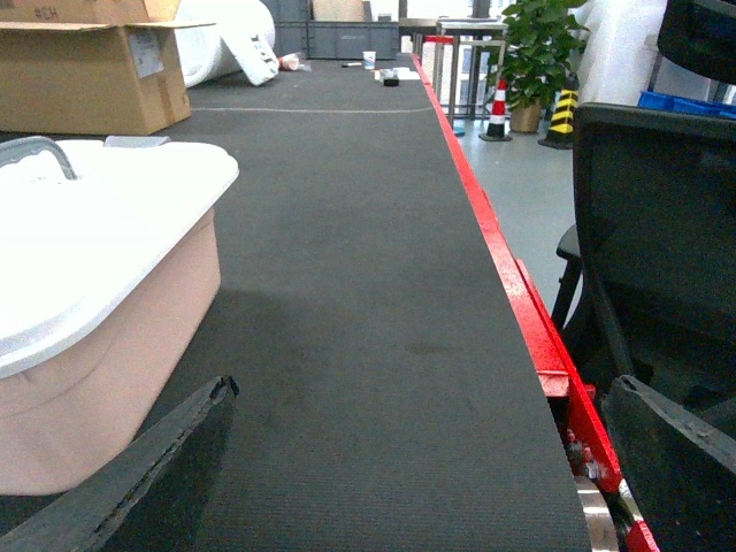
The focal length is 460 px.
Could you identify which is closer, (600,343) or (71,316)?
(71,316)

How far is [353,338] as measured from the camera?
466 mm

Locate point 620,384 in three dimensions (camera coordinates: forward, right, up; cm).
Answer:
(10.1, 5.4, -2.2)

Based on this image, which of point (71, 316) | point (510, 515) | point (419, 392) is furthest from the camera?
point (419, 392)

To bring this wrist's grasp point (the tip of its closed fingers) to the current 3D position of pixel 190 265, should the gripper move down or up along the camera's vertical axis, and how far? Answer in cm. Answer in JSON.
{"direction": "up", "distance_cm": 4.3}

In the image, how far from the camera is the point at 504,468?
1.113 feet

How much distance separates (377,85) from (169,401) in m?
1.831

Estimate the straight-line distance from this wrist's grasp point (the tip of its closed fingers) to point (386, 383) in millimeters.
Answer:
314

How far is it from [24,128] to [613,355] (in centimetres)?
145.5

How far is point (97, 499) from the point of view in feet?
0.222

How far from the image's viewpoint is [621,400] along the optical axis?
0.315ft

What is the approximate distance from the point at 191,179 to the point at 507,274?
15.18 inches

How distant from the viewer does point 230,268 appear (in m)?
0.590

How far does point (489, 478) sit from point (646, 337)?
1.851 feet

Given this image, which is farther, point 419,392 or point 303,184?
point 303,184

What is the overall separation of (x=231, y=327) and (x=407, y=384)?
0.196 metres

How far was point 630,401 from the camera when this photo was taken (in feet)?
0.300

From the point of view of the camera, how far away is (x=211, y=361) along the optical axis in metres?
0.432

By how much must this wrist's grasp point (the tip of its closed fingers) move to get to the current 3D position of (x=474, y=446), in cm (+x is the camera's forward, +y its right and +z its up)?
(25.3, 6.7, -10.1)

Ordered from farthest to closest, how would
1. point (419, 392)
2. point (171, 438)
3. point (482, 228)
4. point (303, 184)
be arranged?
point (303, 184) > point (482, 228) > point (419, 392) > point (171, 438)

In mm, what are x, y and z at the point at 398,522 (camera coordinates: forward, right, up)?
(308, 15, -159)

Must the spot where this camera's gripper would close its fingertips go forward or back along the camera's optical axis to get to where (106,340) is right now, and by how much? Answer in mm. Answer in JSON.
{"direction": "forward", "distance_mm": 186}

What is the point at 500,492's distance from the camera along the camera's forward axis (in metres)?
0.324

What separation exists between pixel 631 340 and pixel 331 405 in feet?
2.082

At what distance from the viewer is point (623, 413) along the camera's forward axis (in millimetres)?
94

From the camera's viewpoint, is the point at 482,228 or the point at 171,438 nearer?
the point at 171,438

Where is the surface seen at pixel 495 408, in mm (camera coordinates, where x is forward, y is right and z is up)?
(386, 100, -103)
